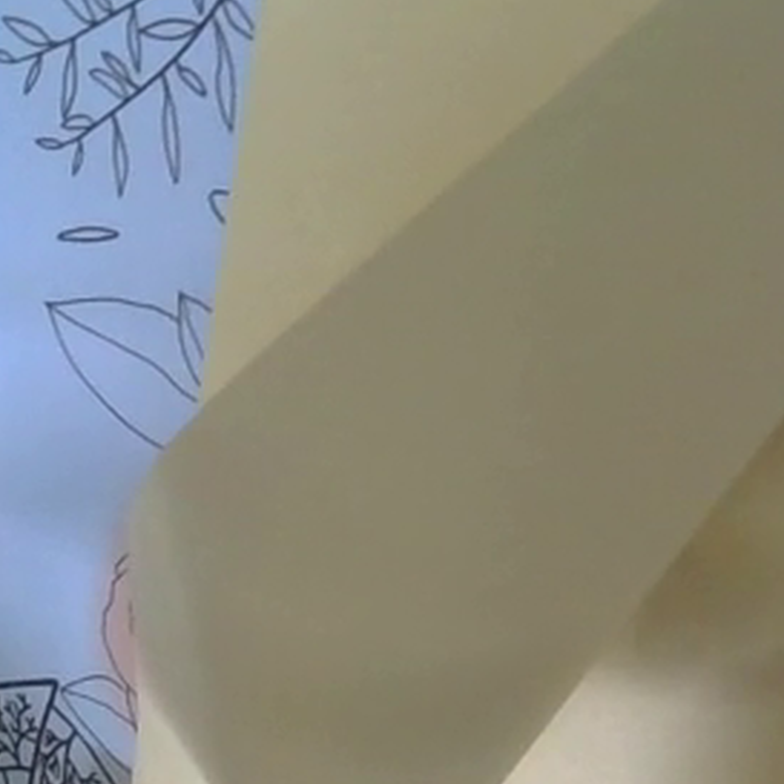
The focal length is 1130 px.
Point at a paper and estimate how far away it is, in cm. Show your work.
Location: (406, 524)
Opposite edges: (383, 249), (710, 501)
Apparent size = sqrt((710 - 383)^2 + (501 - 249)^2) = 413 px
Real size ≈ 3.3 cm
Distance = focal length * real size / apparent size = 1130 * 3.3 / 413 = 9.0 cm
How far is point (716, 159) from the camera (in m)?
0.080
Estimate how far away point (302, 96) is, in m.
0.101
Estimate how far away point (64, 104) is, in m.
0.113
